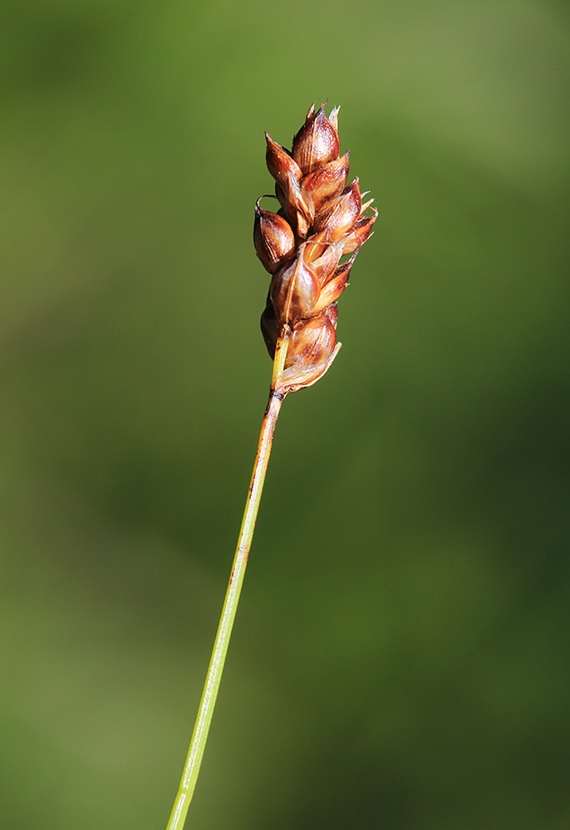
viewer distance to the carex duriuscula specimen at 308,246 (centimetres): 4.0
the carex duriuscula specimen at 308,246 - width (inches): 0.2
